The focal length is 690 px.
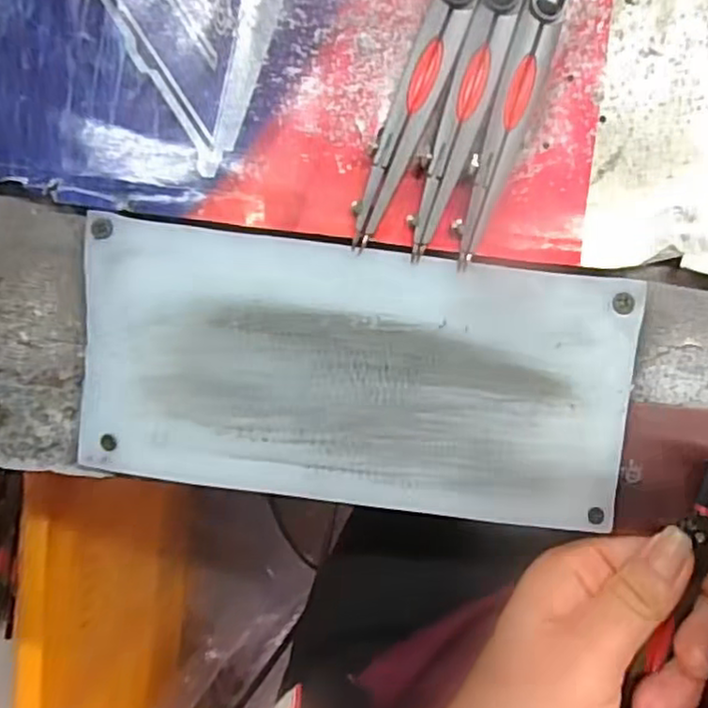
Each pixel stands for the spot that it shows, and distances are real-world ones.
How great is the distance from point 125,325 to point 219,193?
0.058m

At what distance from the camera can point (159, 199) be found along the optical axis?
10.21 inches

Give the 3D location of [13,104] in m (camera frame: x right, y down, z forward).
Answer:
(-0.119, -0.090, 0.267)

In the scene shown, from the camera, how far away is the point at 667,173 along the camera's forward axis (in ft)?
0.766

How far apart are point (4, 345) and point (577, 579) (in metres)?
0.226

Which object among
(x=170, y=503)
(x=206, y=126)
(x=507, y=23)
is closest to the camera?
(x=507, y=23)

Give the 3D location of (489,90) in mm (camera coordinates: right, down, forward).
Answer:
(48, -93, 233)

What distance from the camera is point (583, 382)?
24.2 centimetres

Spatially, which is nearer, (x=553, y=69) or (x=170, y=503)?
(x=553, y=69)

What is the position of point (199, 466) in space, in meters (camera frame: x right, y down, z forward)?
(-0.054, 0.040, 0.265)

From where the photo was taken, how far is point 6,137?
268 millimetres

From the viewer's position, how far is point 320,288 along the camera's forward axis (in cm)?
25.1

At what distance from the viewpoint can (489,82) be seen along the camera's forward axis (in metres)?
0.233

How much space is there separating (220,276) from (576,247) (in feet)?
0.421

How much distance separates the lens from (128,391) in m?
0.265

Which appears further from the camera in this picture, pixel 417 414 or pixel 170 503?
pixel 170 503

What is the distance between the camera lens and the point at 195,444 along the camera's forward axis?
0.264 m

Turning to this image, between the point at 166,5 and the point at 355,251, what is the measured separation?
0.111 m

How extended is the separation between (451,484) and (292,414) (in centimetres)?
6.4

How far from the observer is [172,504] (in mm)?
670

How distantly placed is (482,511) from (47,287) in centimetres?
18.0

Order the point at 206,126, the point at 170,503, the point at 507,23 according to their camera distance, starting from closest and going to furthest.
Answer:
the point at 507,23, the point at 206,126, the point at 170,503
